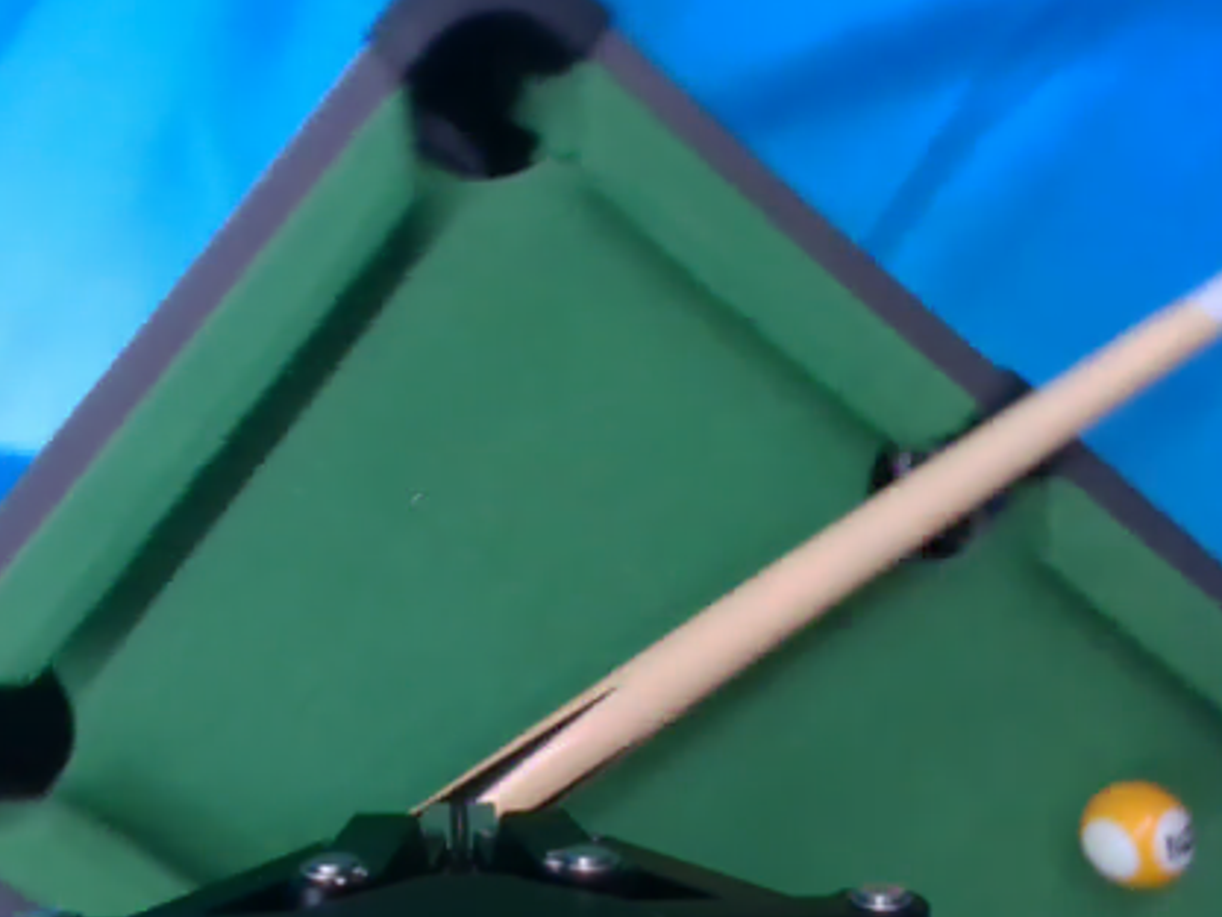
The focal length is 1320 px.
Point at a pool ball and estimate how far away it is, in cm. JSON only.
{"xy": [1138, 827], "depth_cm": 32.2}
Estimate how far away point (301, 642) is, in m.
0.30
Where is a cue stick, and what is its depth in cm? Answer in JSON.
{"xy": [870, 539], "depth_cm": 29.2}
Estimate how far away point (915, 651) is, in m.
0.33
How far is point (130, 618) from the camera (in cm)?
29.8
